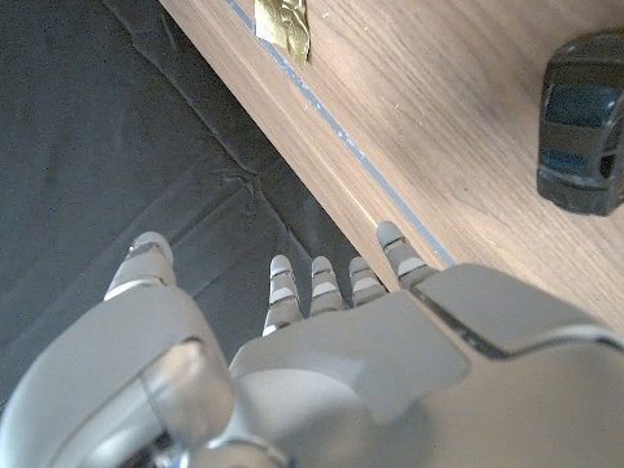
In terms of distance to the camera, between the envelope at (286, 24) and the point at (167, 27) the larger belongs to the point at (167, 27).
Between the point at (274, 20) and the point at (105, 135), the more distant from the lens is the point at (105, 135).
A string stretched from the envelope at (286, 24) to the point at (274, 20) would measure 0.7 inches.
Along the camera's viewing axis, the point at (164, 167) is 22.7 inches out.
